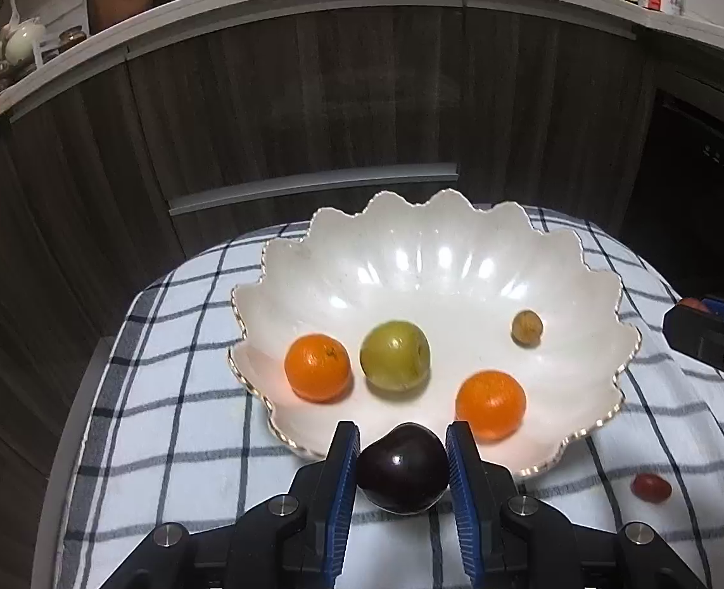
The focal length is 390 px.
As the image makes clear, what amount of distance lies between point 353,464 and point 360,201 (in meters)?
0.69

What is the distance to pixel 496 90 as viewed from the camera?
23.93 inches

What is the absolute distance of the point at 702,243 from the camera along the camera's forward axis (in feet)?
1.61

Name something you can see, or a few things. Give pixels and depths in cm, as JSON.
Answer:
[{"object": "green round fruit", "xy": [394, 354], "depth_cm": 24.5}, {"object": "small tan fruit", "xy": [527, 328], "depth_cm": 27.7}]

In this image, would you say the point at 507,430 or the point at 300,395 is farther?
the point at 300,395

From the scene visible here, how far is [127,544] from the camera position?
0.19m

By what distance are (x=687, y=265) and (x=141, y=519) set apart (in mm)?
863

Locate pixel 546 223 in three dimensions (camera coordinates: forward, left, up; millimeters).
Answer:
(427, -220, 90)

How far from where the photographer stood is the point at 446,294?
34.7cm

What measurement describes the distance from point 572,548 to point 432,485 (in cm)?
5.1

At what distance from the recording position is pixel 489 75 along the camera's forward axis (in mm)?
587

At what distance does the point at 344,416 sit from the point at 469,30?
63.3 cm

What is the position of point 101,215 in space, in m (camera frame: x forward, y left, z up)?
(0.708, 0.579, 0.188)

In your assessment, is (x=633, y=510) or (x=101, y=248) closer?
(x=633, y=510)

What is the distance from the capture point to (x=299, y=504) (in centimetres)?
7.4

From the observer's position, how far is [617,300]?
0.24m

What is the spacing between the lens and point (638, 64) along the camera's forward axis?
0.53 metres
